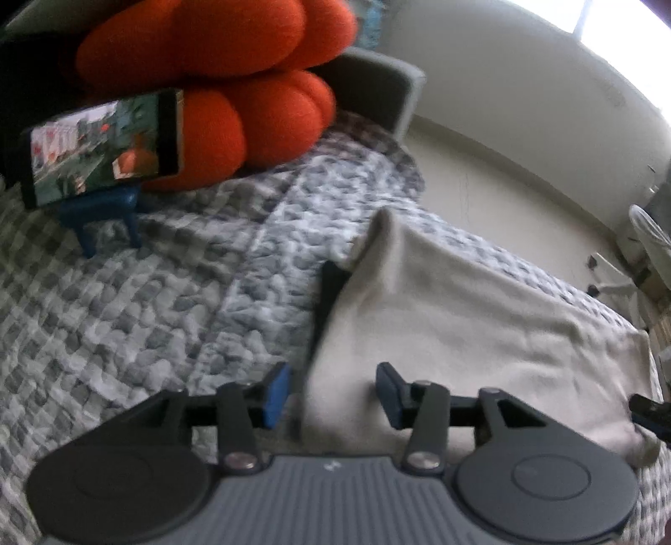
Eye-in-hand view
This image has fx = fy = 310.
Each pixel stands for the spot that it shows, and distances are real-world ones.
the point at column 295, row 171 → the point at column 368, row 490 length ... 336mm
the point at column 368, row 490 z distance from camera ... 52mm
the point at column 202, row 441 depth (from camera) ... 145mm
